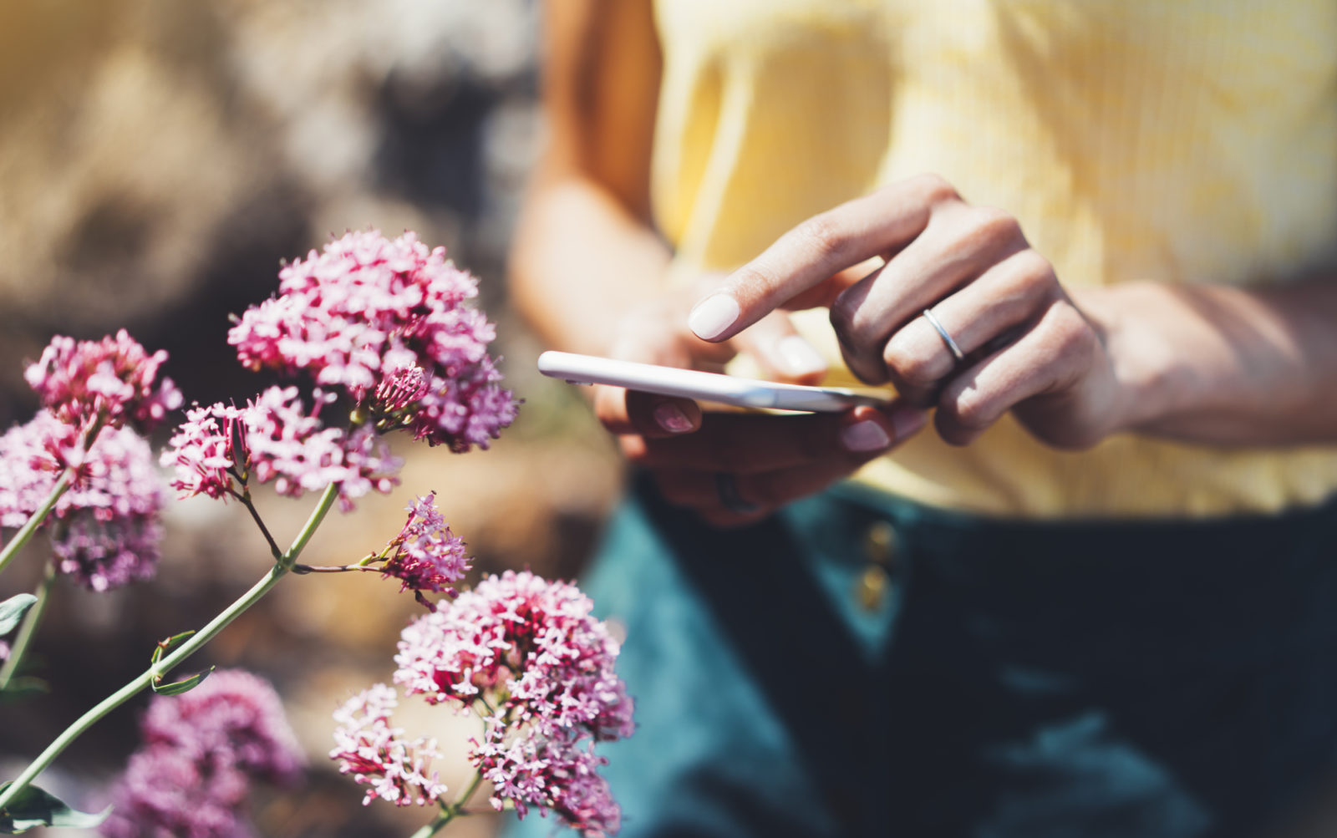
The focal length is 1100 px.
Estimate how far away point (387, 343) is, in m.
0.28
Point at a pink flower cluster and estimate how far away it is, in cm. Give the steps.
Position in the image: (385, 337)
Edges: (281, 283), (514, 401)
Apparent size = √((514 - 281)² + (401 - 283)²) = 261 px
True size ≈ 6.6 cm
Depth = focal length · true size / apparent size = 1100 · 6.6 / 261 = 27.8 cm
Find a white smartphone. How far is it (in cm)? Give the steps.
Position in the image: (702, 383)
Edges: (539, 363), (889, 400)
Apparent size = √((889 - 539)² + (400 - 363)²) = 352 px
True size ≈ 10.0 cm
Depth = focal length · true size / apparent size = 1100 · 10.0 / 352 = 31.2 cm
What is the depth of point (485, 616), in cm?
29.3
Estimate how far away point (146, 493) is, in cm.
32.2
